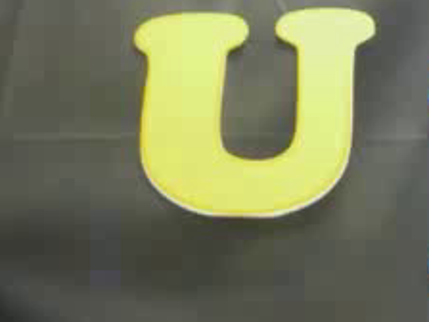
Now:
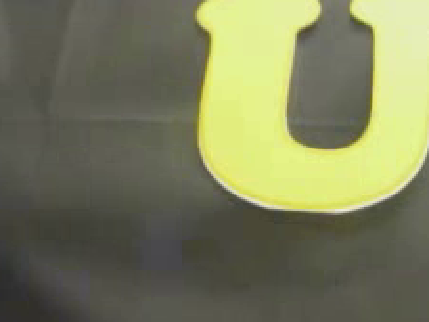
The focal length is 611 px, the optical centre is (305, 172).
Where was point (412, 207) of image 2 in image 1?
[337, 210]
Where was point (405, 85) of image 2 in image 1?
[326, 99]
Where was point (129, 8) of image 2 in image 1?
[70, 32]
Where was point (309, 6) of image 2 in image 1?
[237, 28]
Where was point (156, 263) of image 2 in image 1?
[106, 269]
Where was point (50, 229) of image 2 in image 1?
[7, 241]
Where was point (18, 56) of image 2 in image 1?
out of view
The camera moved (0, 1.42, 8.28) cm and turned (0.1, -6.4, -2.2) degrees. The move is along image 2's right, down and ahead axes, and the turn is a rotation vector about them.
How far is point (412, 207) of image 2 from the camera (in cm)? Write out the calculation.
Match in image 1: (337, 210)
Lens distortion: too large to triangulate
Estimated depth ≈ 76.9 cm
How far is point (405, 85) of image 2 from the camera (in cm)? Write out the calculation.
Match in image 1: (326, 99)
Lens distortion: too large to triangulate
Estimated depth ≈ 79.2 cm
